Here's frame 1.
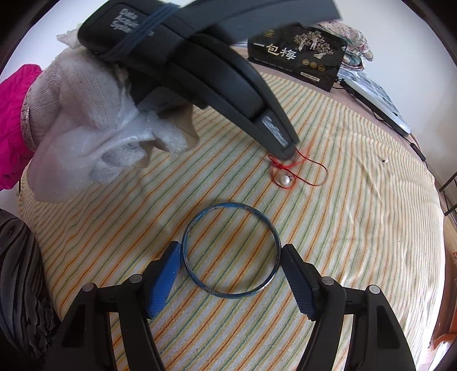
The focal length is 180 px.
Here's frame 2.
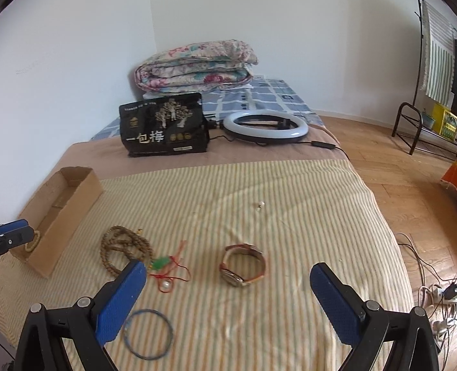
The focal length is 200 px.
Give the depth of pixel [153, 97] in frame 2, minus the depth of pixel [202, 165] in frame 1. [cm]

97.1

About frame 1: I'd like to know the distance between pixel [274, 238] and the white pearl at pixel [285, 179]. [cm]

6.0

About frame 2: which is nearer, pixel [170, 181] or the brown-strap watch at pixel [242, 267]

brown-strap watch at pixel [242, 267]

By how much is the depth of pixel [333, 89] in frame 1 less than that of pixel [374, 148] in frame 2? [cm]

83.9

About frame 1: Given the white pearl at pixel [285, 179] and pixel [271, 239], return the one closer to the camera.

pixel [271, 239]

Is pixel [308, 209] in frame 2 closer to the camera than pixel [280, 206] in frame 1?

nope

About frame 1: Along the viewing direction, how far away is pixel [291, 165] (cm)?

16.9

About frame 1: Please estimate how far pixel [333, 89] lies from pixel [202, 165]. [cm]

43.2

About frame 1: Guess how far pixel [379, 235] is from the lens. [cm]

13.5

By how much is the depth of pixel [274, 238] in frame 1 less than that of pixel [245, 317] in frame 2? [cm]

6.6

